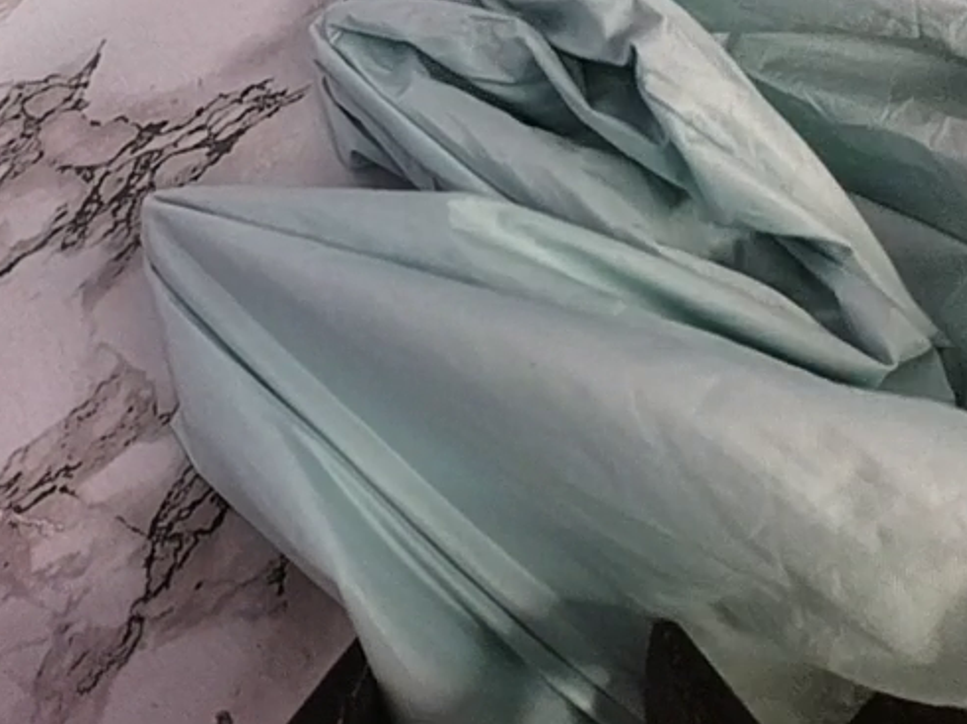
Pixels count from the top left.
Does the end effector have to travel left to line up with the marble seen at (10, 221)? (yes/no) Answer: yes
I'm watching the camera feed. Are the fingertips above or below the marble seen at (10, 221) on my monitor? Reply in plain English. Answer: In the camera image, the fingertips are below the marble seen at (10, 221).
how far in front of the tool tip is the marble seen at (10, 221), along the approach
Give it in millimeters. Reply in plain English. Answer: The fingertips would come level with the marble seen at (10, 221) after a forward move of 55 mm.
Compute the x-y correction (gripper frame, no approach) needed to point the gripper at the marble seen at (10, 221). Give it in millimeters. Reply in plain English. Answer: To line the gripper up with the marble seen at (10, 221) in its own frame, it should move 115 mm left and 56 mm up.
